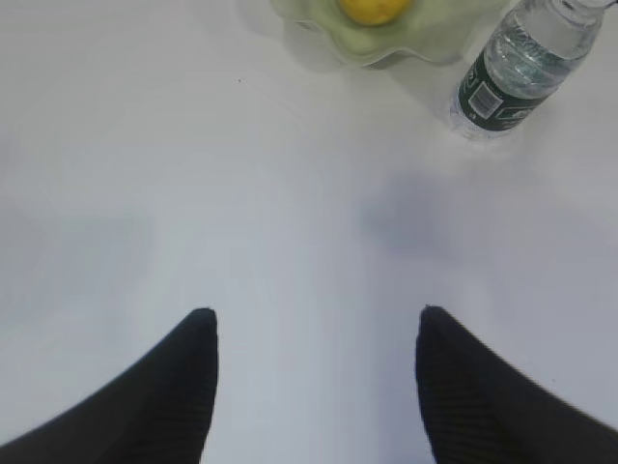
Question: I need the distance between the fingertips and the bottle at [516, 69]. Report lengths in metres.
Answer: 0.273 m

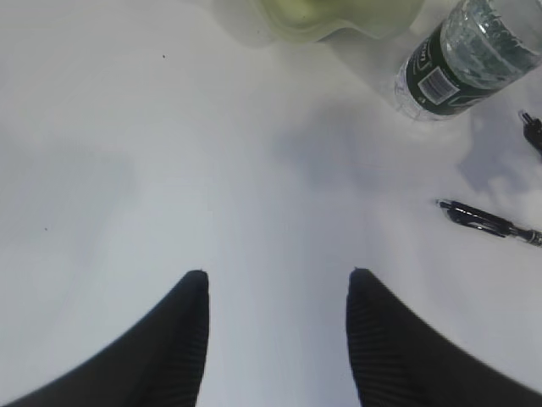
Question: I need the distance between the fingertips and the plate at [340, 16]. Report lengths in metres.
Answer: 0.269 m

